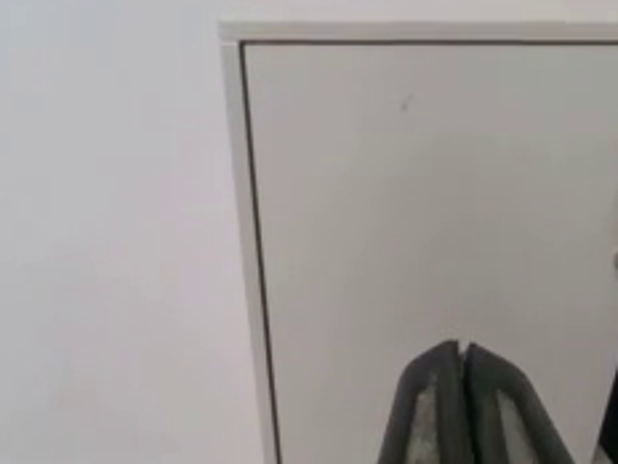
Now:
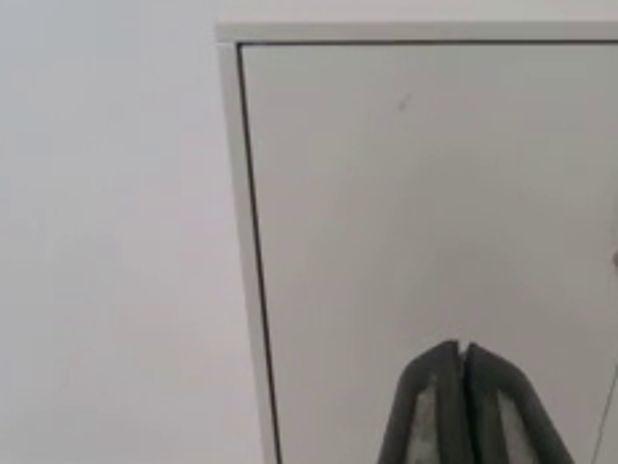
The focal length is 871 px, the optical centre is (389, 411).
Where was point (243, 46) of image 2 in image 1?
[247, 45]
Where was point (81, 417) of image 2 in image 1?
[80, 416]
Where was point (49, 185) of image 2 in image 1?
[50, 183]
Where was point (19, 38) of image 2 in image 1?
[22, 37]
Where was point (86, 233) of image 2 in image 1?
[87, 232]
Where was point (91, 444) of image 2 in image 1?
[91, 442]
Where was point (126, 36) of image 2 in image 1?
[128, 35]
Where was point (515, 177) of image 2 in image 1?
[515, 177]
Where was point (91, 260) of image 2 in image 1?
[92, 258]
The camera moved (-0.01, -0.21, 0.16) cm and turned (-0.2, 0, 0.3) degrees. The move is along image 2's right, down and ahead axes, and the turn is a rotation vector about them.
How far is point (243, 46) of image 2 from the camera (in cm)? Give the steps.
In image 1: (247, 45)
Lens distortion: small
Without the rotation = (247, 45) rotated by (0.2, 0, -0.3) degrees = (245, 42)
Parallax in y = 42 - 46 = -4 px, too small to triangulate
Estimated depth ≈ 42.7 cm
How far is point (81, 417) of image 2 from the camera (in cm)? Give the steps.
In image 1: (80, 416)
Lens distortion: small
Without the rotation = (80, 416) rotated by (0.2, 0, -0.3) degrees = (80, 415)
Parallax in y = 415 - 417 = -2 px, too small to triangulate
Estimated depth ≈ 100.4 cm
